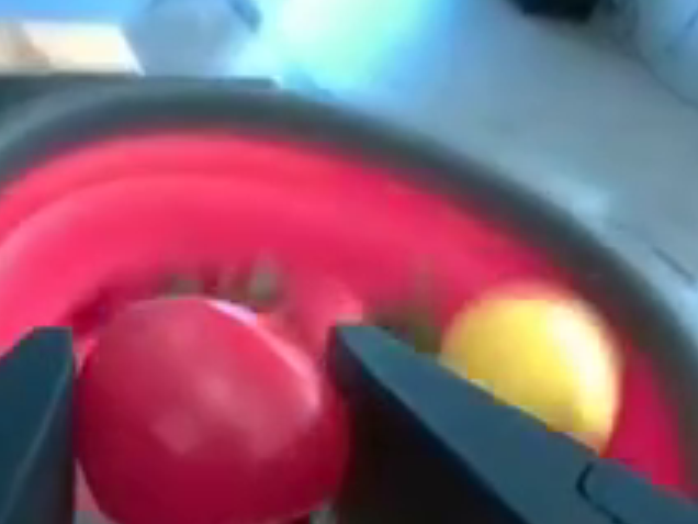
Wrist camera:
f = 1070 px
(1) am i right that the small round red fruit at (205, 416) is further from camera than pixel (153, 100)
[A] Yes
[B] No
Solution: B
(2) What is the true 3D distance from the small round red fruit at (205, 416) to pixel (146, 268)?
[A] 23.3 cm
[B] 14.8 cm
Solution: A
(3) How much extra depth does pixel (172, 225) have over pixel (340, 456)?
[A] 12.7 cm
[B] 22.4 cm
Solution: B
(4) i need the depth for pixel (146, 268)
[A] 52.1 cm
[B] 84.7 cm
[C] 137.9 cm
[D] 32.0 cm
Solution: D
(5) Which one is deeper in the image, pixel (159, 344) or pixel (683, 367)?
[A] pixel (683, 367)
[B] pixel (159, 344)
Solution: A
(6) How far back from the lens is pixel (228, 136)?
[A] 8.0 cm
[B] 20.5 cm
[C] 12.8 cm
[D] 32.9 cm
Solution: D
